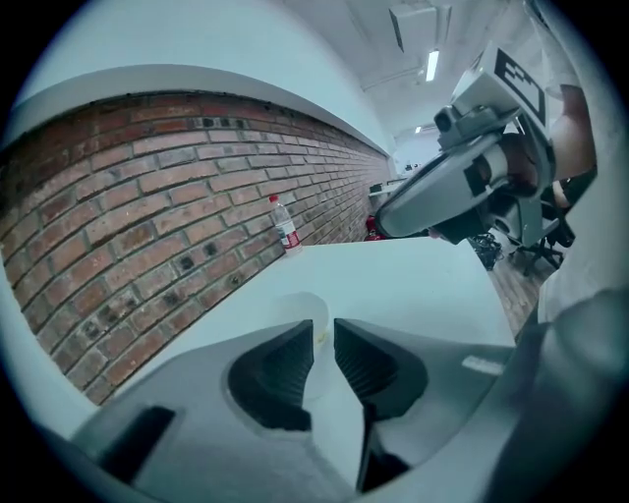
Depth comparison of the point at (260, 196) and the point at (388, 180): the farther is the point at (388, 180).
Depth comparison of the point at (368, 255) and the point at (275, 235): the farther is the point at (275, 235).
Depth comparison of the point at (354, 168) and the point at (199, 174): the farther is the point at (354, 168).
